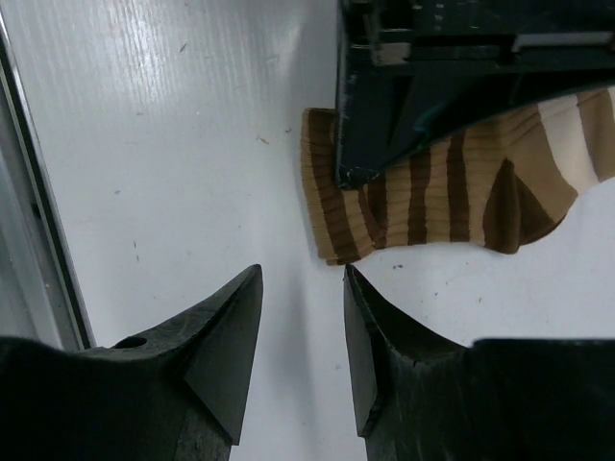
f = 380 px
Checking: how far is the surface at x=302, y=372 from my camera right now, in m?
approximately 0.236 m
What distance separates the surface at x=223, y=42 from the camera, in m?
approximately 0.187 m
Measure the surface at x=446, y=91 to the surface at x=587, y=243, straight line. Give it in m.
approximately 0.176 m
